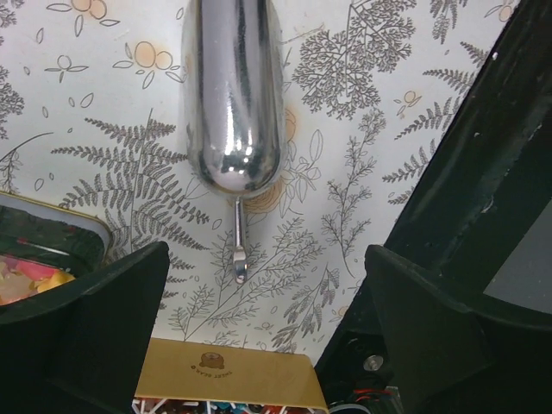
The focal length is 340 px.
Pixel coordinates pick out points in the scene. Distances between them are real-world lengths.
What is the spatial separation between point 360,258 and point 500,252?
0.426 ft

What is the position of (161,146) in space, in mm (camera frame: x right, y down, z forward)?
(-65, -38, 203)

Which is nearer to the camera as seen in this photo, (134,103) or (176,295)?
(134,103)

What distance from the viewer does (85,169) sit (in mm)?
200

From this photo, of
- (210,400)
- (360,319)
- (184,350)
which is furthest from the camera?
(360,319)

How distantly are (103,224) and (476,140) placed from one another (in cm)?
26.2

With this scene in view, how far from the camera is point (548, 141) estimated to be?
0.249m

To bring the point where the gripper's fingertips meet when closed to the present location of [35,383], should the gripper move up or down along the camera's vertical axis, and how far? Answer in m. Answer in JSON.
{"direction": "down", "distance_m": 0.017}

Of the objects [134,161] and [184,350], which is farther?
[184,350]

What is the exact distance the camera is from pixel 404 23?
7.77 inches

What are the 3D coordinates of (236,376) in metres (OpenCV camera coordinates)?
(-0.025, 0.126, 0.255)

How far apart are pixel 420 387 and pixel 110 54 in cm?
20.3

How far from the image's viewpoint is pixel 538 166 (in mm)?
257

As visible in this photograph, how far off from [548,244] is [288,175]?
250mm

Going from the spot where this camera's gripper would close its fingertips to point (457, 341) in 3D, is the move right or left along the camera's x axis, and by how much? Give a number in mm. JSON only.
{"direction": "right", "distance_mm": 45}

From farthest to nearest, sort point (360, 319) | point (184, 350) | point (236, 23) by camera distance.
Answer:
point (360, 319) → point (184, 350) → point (236, 23)

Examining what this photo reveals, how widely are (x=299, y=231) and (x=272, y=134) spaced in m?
0.088

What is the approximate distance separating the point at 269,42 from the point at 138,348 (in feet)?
0.520

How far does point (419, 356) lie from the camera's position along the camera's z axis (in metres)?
0.097

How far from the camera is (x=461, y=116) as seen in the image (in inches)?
9.03

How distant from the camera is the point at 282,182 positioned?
0.741ft

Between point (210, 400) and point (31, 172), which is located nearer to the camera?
point (31, 172)

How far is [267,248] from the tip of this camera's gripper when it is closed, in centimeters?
9.7

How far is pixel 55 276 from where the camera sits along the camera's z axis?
0.206 m

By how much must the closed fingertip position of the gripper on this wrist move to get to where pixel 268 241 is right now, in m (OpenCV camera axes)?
(0.001, 0.004, 0.094)

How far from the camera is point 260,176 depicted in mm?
180

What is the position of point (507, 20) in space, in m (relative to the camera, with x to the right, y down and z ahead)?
(0.147, -0.117, 0.207)
